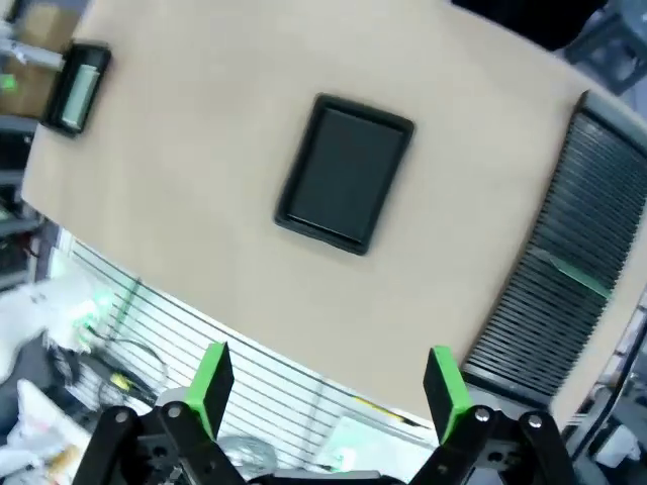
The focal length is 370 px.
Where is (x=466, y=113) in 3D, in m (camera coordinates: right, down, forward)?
(0.200, -0.194, 0.458)

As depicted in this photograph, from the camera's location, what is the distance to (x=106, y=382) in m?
0.726

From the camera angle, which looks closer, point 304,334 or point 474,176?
point 474,176

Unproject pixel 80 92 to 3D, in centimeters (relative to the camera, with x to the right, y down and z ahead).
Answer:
(-47.6, -31.1, 54.5)

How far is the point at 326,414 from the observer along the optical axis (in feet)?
2.278

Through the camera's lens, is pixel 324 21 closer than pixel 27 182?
Yes

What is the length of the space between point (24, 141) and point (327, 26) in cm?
176.3

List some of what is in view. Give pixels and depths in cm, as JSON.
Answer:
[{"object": "empty tray", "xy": [346, 172], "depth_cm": 49.3}, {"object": "rack", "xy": [551, 293], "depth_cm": 45.2}]

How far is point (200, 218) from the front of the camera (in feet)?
1.761

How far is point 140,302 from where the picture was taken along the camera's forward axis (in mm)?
730

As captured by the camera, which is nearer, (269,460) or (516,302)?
(516,302)

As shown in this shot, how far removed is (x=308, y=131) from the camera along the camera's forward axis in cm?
46.8

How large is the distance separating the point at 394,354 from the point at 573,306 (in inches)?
11.25

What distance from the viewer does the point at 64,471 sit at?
28.87 inches

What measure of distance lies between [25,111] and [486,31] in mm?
1942

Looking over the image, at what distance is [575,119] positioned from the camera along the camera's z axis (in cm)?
40.9

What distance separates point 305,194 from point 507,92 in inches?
13.14

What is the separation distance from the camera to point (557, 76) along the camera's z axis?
0.422 meters
